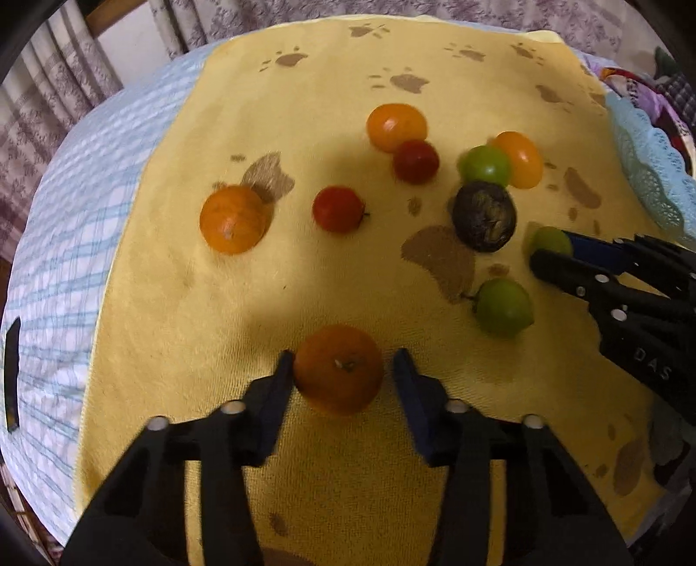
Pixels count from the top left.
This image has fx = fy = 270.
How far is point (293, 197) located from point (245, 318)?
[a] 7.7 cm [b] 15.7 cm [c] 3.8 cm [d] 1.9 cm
a
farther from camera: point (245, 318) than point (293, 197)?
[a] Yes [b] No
b
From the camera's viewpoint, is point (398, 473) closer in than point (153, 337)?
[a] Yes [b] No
a
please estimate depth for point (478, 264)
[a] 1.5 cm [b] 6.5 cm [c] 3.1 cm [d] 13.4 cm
d
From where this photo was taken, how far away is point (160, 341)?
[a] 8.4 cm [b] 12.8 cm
b
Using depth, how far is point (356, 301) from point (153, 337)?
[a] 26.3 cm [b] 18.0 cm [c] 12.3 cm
c
